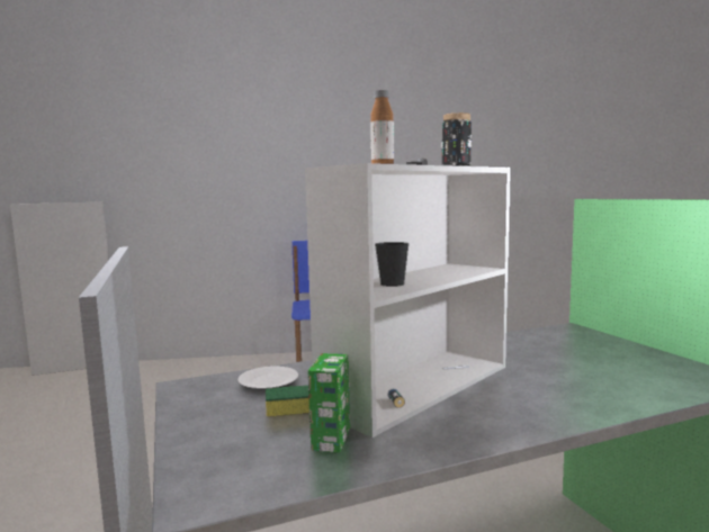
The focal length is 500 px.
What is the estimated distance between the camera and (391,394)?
1.12 m

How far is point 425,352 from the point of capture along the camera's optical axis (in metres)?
1.40

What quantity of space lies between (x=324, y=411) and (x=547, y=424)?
465 mm

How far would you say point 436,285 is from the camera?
3.666ft

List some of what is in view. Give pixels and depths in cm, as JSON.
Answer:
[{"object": "sponge", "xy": [287, 400], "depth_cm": 109.6}, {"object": "jar", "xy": [457, 140], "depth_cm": 121.8}, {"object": "box", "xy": [329, 402], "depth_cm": 92.4}, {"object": "bottle", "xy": [382, 129], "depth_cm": 101.7}]

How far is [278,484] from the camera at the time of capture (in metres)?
0.84

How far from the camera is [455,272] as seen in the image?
1276 millimetres

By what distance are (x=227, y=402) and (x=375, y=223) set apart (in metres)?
0.55

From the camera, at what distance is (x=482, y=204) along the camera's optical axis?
1339 millimetres

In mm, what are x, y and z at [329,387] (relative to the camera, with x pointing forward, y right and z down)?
(920, -46, 223)

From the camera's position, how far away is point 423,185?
52.07 inches

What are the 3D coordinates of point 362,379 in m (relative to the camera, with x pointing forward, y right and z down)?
(0.990, 0.017, 0.224)

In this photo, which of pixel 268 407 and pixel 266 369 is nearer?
pixel 268 407

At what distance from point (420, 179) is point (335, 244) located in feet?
1.37

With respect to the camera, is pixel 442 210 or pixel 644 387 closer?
pixel 644 387

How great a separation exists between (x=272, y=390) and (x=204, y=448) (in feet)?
0.69

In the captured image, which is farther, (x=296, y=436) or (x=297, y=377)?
(x=297, y=377)

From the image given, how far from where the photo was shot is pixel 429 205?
4.421 feet
